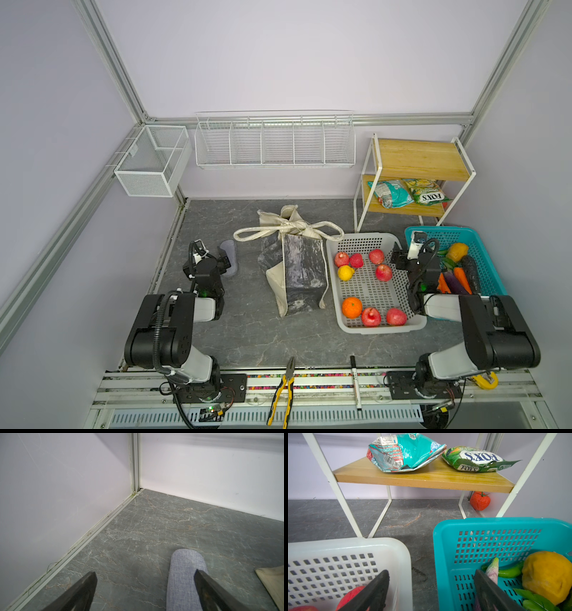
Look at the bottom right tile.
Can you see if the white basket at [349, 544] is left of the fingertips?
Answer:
Yes.
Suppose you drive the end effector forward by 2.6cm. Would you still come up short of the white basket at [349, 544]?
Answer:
Yes.
